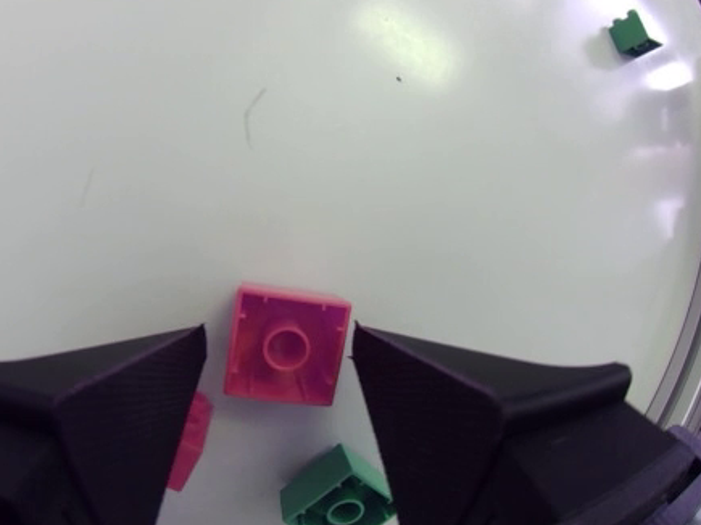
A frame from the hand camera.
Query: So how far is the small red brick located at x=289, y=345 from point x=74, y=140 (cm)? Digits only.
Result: 10.3
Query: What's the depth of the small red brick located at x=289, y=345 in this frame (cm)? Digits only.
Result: 10.2
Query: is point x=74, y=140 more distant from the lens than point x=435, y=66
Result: No.
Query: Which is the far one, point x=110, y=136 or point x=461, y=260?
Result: point x=461, y=260
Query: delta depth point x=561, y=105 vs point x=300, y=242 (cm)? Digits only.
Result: 3.0
